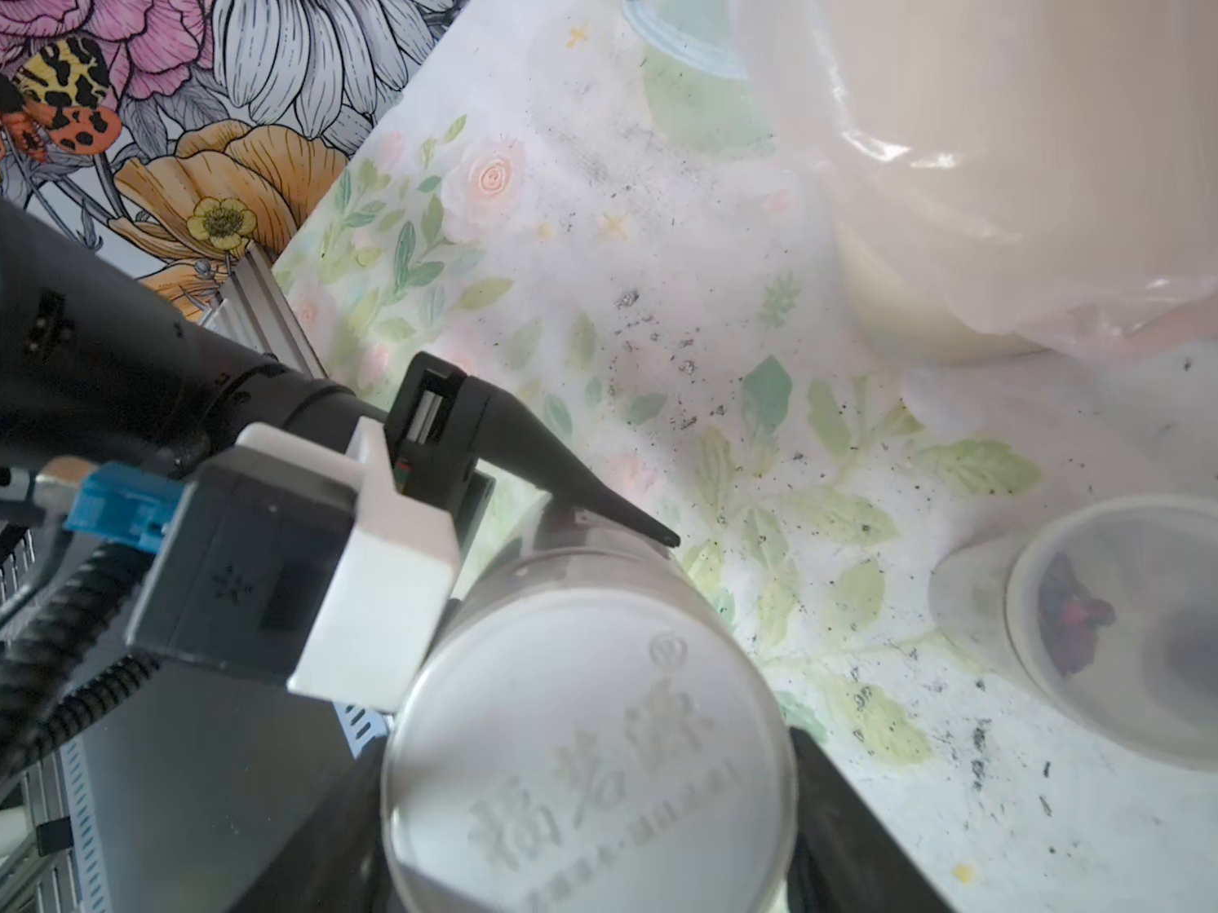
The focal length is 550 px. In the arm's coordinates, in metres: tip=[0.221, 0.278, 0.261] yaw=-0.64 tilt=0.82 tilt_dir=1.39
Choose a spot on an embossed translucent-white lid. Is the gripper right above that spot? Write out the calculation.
Embossed translucent-white lid: pixel (591, 747)
Where the gripper would land: (586, 758)
Gap right in the image ≈ 0.006 m
Gap up in the image ≈ 0.005 m
Image right, in the arm's axes = (cos(yaw), sin(yaw)) = (cos(-0.64), sin(-0.64)) = (0.802, -0.597)
Image up, in the arm's axes = (-sin(yaw), cos(yaw)) = (0.597, 0.802)
Move = gap right × image right + gap up × image up = 0.006 × (0.802, -0.597) + 0.005 × (0.597, 0.802) = (0.008, 0.000) m
Goal = tip + move = (0.221, 0.278) + (0.008, 0.000) = (0.229, 0.278) m
Distance to move = √(0.008² + 0.000²) = 0.008 m
Lined up (within 0.02 m)? 0.008 < 0.02, so yes
